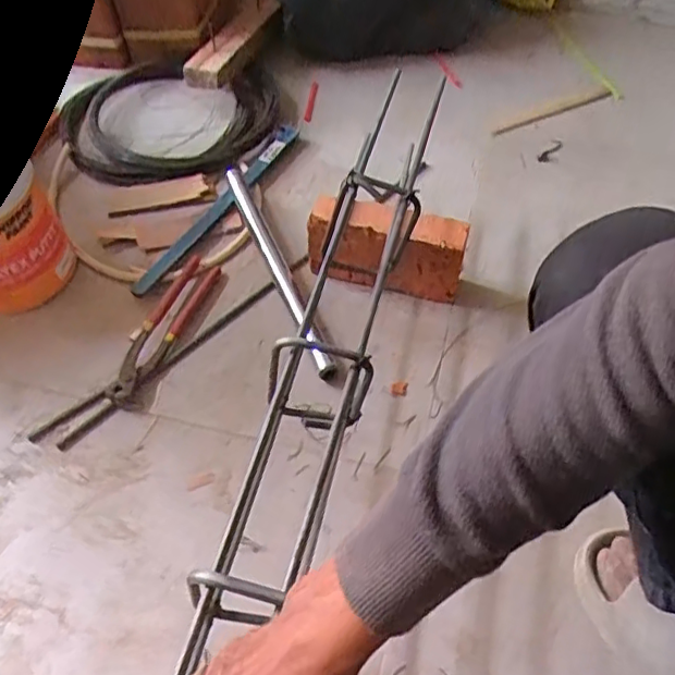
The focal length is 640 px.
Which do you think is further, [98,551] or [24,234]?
[24,234]

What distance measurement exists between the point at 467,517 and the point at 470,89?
3.154ft

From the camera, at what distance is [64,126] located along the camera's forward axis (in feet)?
3.225

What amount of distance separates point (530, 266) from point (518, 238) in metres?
0.040

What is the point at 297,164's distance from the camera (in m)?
0.966

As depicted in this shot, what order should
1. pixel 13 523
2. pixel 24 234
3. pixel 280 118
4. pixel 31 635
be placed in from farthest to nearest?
pixel 280 118
pixel 24 234
pixel 13 523
pixel 31 635

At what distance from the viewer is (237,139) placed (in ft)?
3.209

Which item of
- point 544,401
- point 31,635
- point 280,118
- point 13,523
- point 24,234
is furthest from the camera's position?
point 280,118

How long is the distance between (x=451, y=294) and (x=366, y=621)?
53.1 cm

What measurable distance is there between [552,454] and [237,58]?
92.7 cm

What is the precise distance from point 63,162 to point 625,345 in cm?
90.7

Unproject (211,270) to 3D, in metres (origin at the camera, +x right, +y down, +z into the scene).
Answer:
(-0.160, -0.085, 0.820)

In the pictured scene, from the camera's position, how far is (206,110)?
1.025 metres

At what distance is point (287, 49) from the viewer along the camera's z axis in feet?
3.487

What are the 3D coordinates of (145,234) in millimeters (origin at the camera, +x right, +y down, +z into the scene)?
(-258, -138, 863)

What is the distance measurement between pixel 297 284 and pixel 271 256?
50 millimetres

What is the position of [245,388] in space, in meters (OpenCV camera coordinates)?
(-0.103, 0.057, 0.724)

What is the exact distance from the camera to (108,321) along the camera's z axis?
30.53 inches

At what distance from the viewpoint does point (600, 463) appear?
0.868 feet

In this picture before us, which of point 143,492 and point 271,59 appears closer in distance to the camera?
point 143,492

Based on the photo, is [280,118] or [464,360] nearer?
[464,360]

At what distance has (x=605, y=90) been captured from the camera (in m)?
1.047

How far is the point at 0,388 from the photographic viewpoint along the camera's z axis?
0.728 metres
